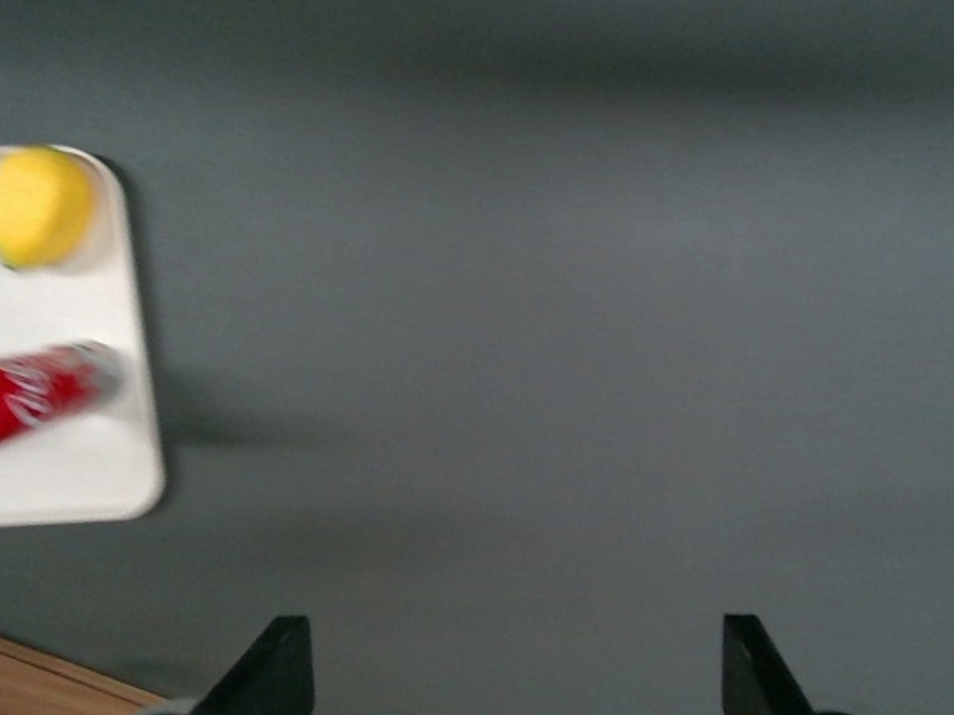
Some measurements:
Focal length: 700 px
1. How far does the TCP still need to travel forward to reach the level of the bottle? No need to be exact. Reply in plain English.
Something like 25 cm.
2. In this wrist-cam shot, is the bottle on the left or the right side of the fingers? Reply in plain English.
left
